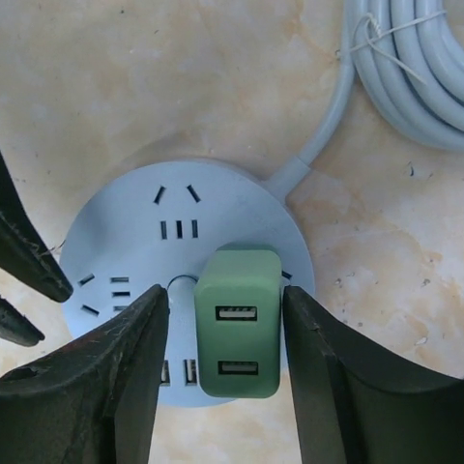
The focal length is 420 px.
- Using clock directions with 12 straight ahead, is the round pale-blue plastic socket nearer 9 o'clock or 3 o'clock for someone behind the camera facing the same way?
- 9 o'clock
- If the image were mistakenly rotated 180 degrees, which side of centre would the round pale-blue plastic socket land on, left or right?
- right
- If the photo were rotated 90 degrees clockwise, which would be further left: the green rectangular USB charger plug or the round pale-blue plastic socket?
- the green rectangular USB charger plug
